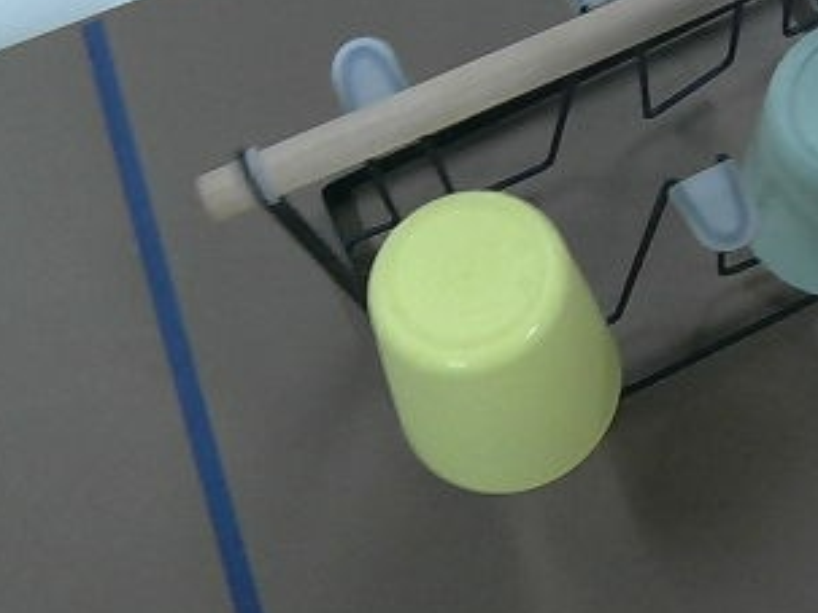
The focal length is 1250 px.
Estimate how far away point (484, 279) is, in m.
0.355
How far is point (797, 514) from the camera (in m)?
0.489
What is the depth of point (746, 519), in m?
0.489
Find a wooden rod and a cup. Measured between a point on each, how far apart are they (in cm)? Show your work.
Wooden rod: pixel (328, 149), depth: about 35.1 cm
Cup: pixel (495, 344), depth: about 34.9 cm
Offset across the image: about 7.2 cm
Depth offset = 35.1 - 34.9 = 0.2 cm
Total distance = sqrt(offset across the image^2 + depth offset^2) = sqrt(7.2^2 + 0.2^2) = 7.2 cm
